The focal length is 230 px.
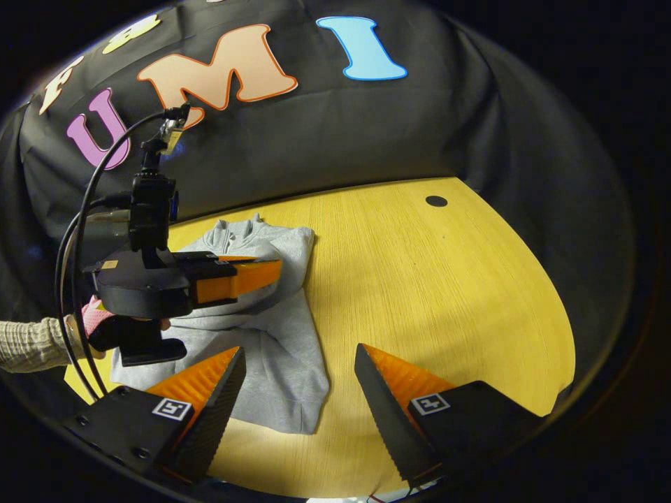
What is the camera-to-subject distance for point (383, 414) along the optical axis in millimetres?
79

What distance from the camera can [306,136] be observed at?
0.501 meters

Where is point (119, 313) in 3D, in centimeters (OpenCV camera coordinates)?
(-14.6, 4.9, 9.5)

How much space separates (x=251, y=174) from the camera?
1.808ft

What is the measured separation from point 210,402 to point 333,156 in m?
0.602

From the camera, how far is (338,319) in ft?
0.993

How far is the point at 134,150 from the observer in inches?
14.94

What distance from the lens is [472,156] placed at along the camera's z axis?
22.46 inches

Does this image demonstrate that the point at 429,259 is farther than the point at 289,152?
No

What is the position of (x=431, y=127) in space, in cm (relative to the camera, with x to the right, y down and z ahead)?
(28.7, -38.9, 49.9)

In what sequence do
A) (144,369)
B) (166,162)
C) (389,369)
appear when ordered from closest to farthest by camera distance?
(389,369) < (144,369) < (166,162)

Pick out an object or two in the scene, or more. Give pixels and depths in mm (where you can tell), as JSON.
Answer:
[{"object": "black cable", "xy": [80, 230]}, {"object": "garment", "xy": [286, 363], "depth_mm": 250}]

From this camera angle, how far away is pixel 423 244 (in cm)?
39.5

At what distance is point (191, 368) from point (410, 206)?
1.706 feet

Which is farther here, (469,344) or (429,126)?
(429,126)

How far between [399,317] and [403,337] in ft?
0.110

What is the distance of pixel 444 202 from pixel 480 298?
0.301 m

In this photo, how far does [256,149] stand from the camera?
1.653ft
